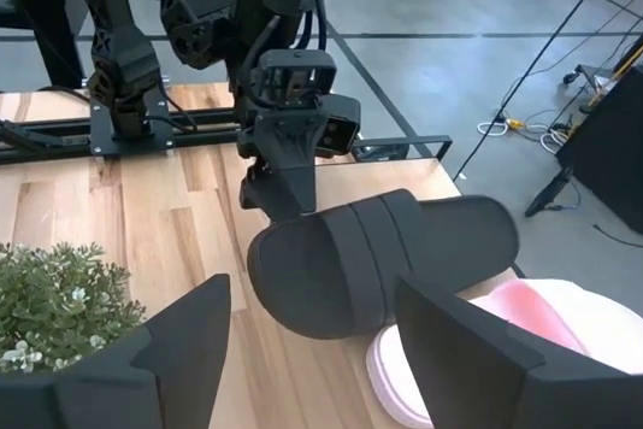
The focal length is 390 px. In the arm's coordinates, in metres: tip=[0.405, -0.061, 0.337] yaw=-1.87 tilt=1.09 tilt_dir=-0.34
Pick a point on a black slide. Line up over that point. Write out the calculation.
Black slide: at (330, 258)
Where the gripper would land: below the picture
Error right in the picture ≈ 0.041 m
Error up in the picture ≈ 0.121 m
Picture right, in the arm's axes = (cos(yaw), sin(yaw)) = (cos(-1.87), sin(-1.87)) = (-0.295, -0.956)
Picture up, in the arm's axes = (-sin(yaw), cos(yaw)) = (0.956, -0.295)
Move = error right * picture right + error up * picture up = 0.041 * (-0.295, -0.956) + 0.121 * (0.956, -0.295) = (0.104, -0.075) m
Goal = tip + move = (0.405, -0.061) + (0.104, -0.075) = (0.509, -0.136) m
Distance to move = sqrt(0.104^2 + (-0.075)^2) = 0.128 m
Already lined up (within 0.02 m)? 0.128 >= 0.02, so no
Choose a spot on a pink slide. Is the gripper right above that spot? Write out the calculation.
Pink slide: at (577, 318)
Where the gripper would land: below the picture
Error right in the picture ≈ 0.229 m
Error up in the picture ≈ 0.081 m
Picture right, in the arm's axes = (cos(yaw), sin(yaw)) = (cos(-1.87), sin(-1.87)) = (-0.295, -0.956)
Picture up, in the arm's axes = (-sin(yaw), cos(yaw)) = (0.956, -0.295)
Move = error right * picture right + error up * picture up = 0.229 * (-0.295, -0.956) + 0.081 * (0.956, -0.295) = (0.010, -0.243) m
Goal = tip + move = (0.405, -0.061) + (0.010, -0.243) = (0.415, -0.304) m
Distance to move = sqrt(0.010^2 + (-0.243)^2) = 0.243 m
Lined up (within 0.02 m)? 0.243 >= 0.02, so no
